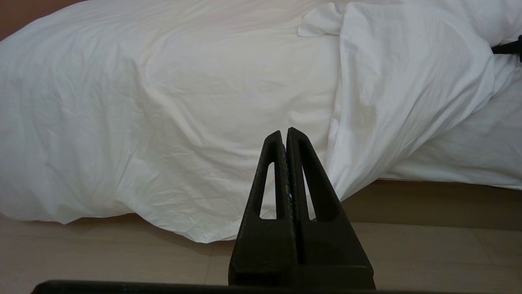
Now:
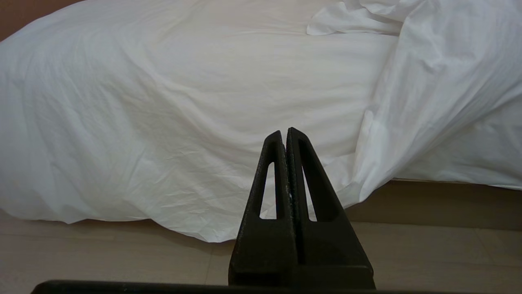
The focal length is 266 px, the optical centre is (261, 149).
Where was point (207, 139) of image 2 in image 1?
[197, 139]
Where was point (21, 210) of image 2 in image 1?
[17, 208]
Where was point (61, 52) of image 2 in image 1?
[57, 54]
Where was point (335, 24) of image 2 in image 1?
[325, 26]
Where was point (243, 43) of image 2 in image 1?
[233, 46]
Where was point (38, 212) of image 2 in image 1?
[33, 211]
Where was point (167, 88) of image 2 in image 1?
[158, 89]
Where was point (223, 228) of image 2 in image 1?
[211, 229]
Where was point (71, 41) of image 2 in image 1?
[67, 42]
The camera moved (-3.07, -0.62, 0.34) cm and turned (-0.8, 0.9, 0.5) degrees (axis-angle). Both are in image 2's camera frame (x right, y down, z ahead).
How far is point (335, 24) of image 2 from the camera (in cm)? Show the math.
Same point in image 1: (325, 26)
Lens distortion: small
With the camera's turn undone = (325, 26) rotated by (0.8, -0.9, -0.5) degrees = (320, 21)
Shift in x = 320 − 335 = -15 px
Pixels from centre = 320 − 261 = 59 px
Depth = (focal length × move right − pixels from centre × move ahead) / shift = (266 × (-3.07) − 59 × 0.34) / (-15) = (-816.62 − 20.06) / (-15) = -836.68 / (-15) = 55.8 cm
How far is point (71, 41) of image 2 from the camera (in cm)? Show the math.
Same point in image 1: (67, 42)
Lens distortion: small
With the camera's turn undone = (67, 42) rotated by (0.8, -0.9, -0.5) degrees = (58, 38)
Shift in x = 58 − 71 = -13 px
Pixels from centre = 58 − 261 = -203 px
Depth = (focal length × move right − pixels from centre × move ahead) / shift = (266 × (-3.07) − (-203) × 0.34) / (-13) = (-816.62 − (-69.02)) / (-13) = -747.6 / (-13) = 57.5 cm
